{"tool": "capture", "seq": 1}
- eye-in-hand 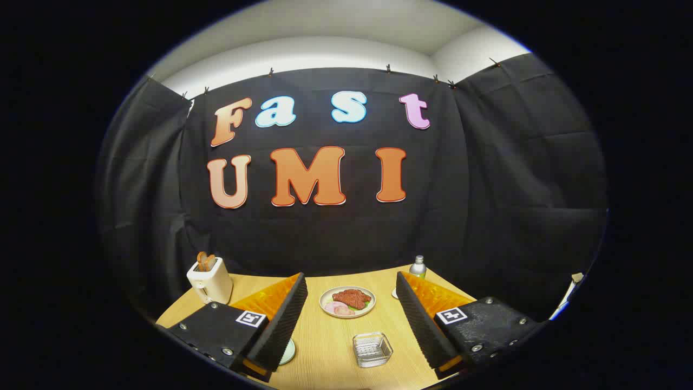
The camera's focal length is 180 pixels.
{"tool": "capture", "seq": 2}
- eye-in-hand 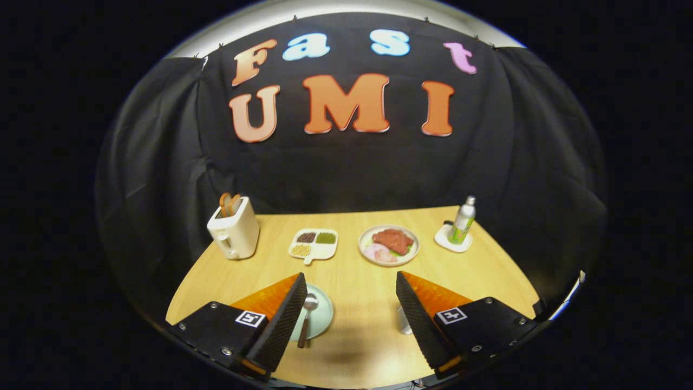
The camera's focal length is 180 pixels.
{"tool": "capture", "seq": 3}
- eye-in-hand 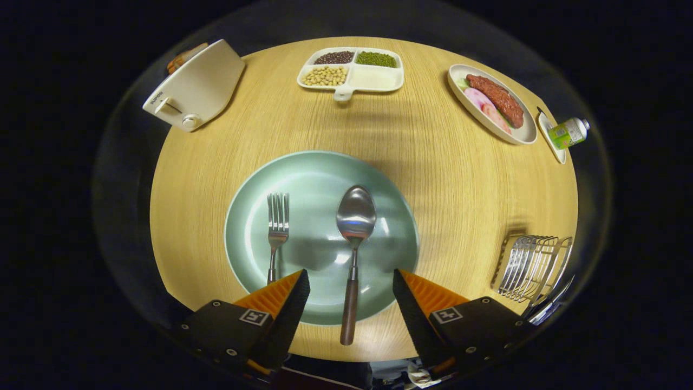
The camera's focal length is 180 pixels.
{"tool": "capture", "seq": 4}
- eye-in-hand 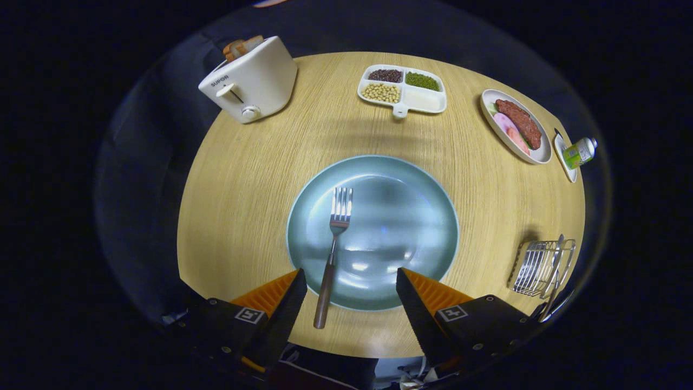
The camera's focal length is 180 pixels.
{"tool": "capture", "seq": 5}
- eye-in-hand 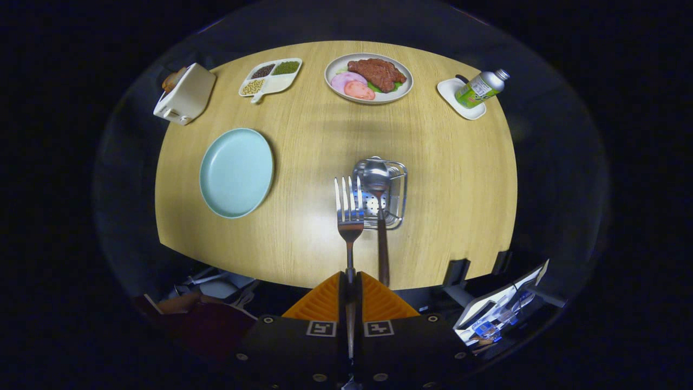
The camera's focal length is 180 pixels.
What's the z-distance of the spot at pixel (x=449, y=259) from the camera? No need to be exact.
~0.33 metres
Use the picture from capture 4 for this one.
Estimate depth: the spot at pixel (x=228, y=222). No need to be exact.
~0.25 metres
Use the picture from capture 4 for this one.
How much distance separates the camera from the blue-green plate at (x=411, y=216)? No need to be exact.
~0.21 metres
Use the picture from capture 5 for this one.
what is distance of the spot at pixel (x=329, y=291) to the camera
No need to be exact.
~0.10 metres
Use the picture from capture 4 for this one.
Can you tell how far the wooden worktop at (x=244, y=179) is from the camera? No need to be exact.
~0.26 metres
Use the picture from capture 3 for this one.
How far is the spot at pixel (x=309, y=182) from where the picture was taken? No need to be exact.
~0.18 metres
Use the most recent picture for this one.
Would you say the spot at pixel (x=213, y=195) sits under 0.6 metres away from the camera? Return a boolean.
True
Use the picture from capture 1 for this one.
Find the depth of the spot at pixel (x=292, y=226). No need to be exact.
~0.79 metres
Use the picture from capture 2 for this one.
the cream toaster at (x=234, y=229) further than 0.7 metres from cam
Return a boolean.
False
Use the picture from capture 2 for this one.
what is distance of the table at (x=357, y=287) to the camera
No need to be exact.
~0.41 metres
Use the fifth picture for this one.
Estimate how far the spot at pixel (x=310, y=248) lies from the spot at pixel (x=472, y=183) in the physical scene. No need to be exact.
~0.38 metres
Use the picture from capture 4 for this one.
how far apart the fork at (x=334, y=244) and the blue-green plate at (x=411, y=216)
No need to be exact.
~0.10 metres
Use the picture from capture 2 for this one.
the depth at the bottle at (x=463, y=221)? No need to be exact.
~0.48 metres
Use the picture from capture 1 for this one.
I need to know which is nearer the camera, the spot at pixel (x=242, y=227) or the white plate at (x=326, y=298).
The white plate at (x=326, y=298)
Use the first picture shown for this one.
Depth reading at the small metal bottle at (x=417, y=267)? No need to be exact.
~0.53 metres
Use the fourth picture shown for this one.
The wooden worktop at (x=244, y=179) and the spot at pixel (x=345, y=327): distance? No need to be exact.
~0.32 metres
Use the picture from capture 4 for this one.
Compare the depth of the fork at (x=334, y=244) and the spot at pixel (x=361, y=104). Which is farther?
The spot at pixel (x=361, y=104)
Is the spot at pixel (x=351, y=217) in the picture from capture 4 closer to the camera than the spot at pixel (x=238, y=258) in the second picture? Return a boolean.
True
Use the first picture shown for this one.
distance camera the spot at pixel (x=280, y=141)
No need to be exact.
~0.73 metres
